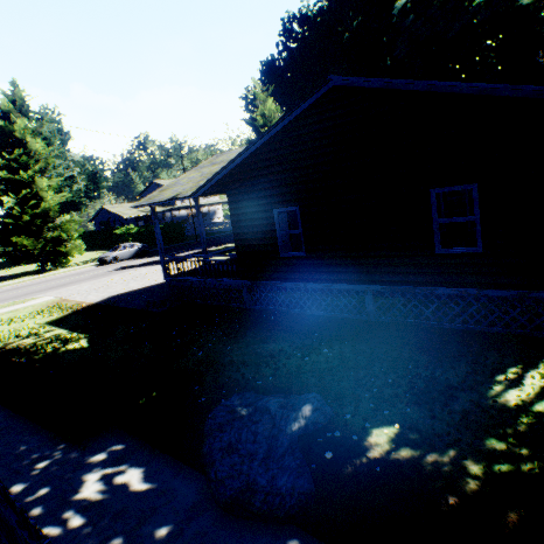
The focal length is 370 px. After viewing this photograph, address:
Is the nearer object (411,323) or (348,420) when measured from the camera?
(348,420)

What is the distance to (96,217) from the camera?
63044 mm

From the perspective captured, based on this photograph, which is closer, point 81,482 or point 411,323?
point 81,482

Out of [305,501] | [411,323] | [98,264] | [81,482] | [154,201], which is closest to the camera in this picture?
[305,501]

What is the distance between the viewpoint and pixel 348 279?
36.3 feet

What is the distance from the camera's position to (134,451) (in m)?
8.34

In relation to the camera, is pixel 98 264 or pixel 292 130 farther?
pixel 98 264

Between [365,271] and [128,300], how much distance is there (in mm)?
12727

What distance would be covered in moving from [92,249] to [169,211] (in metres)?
16.3

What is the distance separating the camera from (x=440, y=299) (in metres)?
9.58

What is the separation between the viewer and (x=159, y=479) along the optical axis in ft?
24.2

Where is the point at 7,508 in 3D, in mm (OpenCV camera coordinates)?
(-2790, 2479, 4139)

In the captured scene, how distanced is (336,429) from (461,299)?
503 cm

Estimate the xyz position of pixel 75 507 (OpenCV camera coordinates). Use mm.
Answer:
(-3521, 4187, 7008)

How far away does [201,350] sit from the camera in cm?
1072

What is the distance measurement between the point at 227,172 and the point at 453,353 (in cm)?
859

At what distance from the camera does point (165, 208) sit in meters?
62.9

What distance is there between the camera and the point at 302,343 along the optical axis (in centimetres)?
1002

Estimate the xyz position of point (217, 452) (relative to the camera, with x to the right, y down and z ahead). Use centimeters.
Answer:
(-92, 304, 656)

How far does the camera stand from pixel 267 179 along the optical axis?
12.0 meters

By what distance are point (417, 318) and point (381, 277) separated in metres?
1.59

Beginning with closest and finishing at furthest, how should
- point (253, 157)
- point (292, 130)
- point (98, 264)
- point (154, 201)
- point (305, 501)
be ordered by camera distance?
point (305, 501) → point (292, 130) → point (253, 157) → point (154, 201) → point (98, 264)

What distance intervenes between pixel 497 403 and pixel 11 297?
1123 inches
